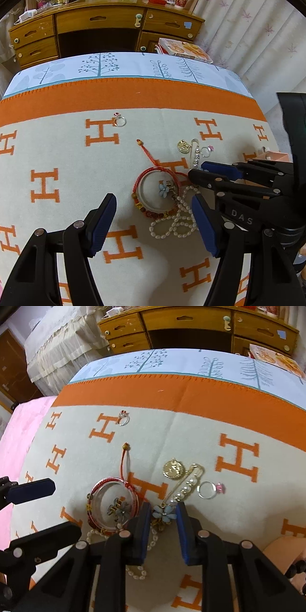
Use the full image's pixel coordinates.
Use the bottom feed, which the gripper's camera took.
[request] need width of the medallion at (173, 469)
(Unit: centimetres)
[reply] Edge to edge, the medallion at (173, 469) spans 2.1 cm.
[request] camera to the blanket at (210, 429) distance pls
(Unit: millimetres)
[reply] Looking through the camera, the blanket at (210, 429) is about 150 mm away.
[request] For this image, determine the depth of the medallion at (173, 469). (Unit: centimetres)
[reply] The medallion at (173, 469) has a depth from the camera of 14.3 cm.
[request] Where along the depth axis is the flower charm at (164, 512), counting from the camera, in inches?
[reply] From where the picture was taken, the flower charm at (164, 512) is about 5.1 in away.
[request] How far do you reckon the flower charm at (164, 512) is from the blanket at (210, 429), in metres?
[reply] The flower charm at (164, 512) and the blanket at (210, 429) sit about 0.101 m from each other.
